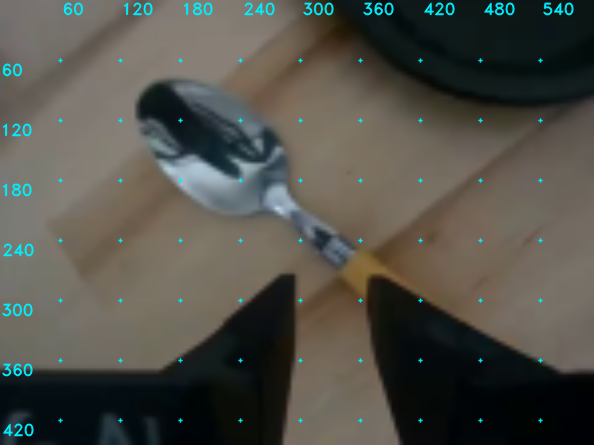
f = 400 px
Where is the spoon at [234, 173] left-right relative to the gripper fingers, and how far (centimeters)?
Left 3.7cm.
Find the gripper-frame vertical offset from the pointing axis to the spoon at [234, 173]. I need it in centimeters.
Up 1.9cm.
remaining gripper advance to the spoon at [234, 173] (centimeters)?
Approximately 6.5cm.
